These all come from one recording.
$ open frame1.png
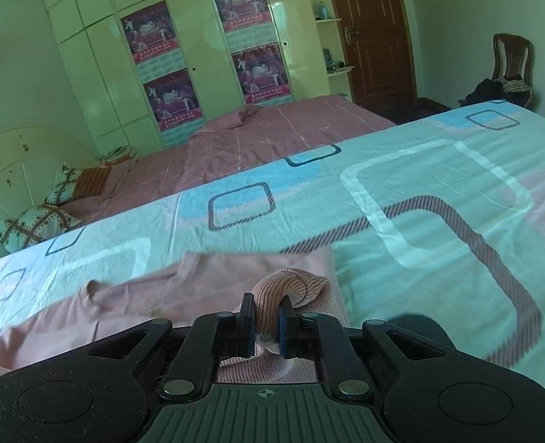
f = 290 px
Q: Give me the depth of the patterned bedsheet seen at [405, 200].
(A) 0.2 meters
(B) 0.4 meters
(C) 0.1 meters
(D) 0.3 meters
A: (B) 0.4 meters
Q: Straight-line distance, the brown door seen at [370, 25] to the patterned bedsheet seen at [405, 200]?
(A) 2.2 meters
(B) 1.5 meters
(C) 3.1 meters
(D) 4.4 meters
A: (C) 3.1 meters
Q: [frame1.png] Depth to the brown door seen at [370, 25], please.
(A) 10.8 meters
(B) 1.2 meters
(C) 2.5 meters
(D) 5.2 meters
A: (C) 2.5 meters
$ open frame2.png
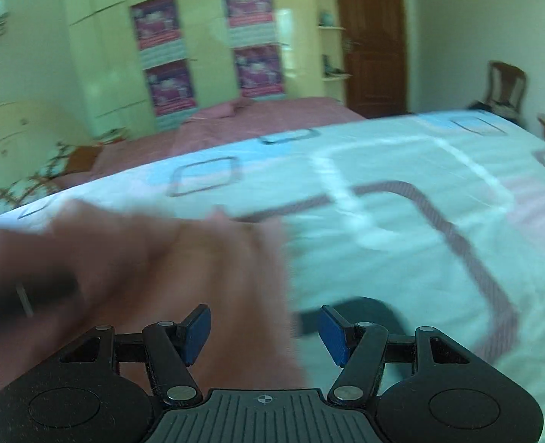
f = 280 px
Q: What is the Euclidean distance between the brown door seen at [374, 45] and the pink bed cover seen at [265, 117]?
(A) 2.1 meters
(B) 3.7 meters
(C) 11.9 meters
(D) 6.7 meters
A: (A) 2.1 meters
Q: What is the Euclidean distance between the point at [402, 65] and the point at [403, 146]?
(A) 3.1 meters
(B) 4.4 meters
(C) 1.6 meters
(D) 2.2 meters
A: (A) 3.1 meters
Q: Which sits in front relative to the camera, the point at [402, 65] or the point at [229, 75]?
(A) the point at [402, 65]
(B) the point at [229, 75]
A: (B) the point at [229, 75]
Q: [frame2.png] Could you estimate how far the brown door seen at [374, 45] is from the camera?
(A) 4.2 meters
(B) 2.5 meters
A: (B) 2.5 meters
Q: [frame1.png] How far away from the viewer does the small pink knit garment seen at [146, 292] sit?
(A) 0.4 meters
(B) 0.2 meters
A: (A) 0.4 meters
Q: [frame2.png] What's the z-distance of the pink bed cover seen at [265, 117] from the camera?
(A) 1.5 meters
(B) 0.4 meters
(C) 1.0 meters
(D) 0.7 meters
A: (A) 1.5 meters
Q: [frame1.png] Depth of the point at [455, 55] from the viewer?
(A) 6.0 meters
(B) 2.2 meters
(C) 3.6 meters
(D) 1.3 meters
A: (B) 2.2 meters
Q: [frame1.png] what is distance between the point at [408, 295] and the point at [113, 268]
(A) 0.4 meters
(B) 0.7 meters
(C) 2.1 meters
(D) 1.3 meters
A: (A) 0.4 meters
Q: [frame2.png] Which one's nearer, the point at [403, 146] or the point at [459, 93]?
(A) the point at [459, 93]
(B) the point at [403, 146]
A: (B) the point at [403, 146]
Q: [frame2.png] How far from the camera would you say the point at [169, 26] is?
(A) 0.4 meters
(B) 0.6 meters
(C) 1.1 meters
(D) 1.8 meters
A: (D) 1.8 meters
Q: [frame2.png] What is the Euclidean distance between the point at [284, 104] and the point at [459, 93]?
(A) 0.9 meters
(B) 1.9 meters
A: (B) 1.9 meters
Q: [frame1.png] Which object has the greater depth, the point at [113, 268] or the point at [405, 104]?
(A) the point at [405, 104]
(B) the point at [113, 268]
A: (A) the point at [405, 104]
